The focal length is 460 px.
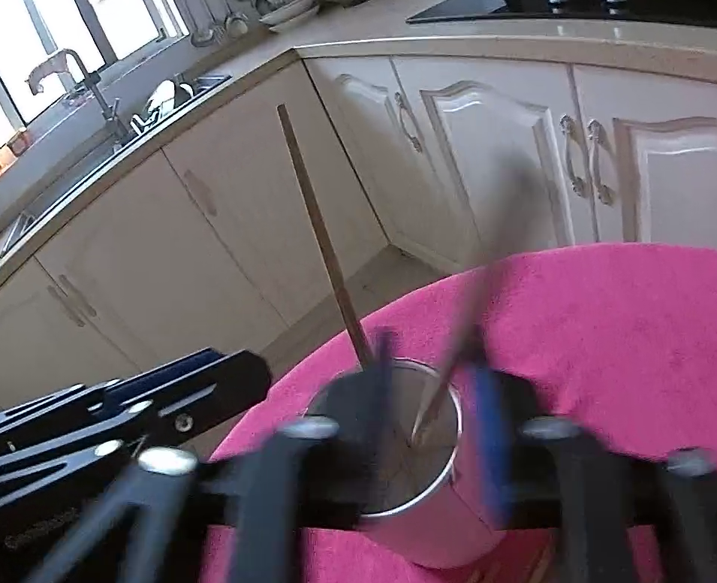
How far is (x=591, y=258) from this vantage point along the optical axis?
1.090 ft

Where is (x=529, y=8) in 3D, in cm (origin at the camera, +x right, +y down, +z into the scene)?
(25.0, -42.5, 56.7)

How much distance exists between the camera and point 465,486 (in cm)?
17.1

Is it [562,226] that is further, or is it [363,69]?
[363,69]

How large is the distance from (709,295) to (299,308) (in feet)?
4.014

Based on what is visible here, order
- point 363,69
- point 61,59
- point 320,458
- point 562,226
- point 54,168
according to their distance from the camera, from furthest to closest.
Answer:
point 54,168
point 61,59
point 363,69
point 562,226
point 320,458

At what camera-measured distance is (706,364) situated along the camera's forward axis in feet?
0.750

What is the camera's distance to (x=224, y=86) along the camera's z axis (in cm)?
101.8

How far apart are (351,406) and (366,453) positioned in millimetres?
15

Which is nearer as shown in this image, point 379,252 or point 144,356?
point 144,356

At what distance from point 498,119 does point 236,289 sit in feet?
2.797

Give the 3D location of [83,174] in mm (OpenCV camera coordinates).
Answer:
(-905, -332, 1273)

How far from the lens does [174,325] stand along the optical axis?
46.97 inches

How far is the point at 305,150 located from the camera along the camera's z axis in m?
1.198

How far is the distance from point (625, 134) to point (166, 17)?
1.570 meters

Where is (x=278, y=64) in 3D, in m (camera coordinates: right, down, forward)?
(-0.217, -0.557, 1.053)

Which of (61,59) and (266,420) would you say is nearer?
(266,420)

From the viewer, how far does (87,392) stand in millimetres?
157

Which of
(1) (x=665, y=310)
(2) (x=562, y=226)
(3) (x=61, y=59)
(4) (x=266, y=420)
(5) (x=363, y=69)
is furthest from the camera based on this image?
(3) (x=61, y=59)

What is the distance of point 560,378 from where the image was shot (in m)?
0.279

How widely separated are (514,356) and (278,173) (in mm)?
998

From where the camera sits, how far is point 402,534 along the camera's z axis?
178mm

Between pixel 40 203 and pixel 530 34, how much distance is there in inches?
60.28
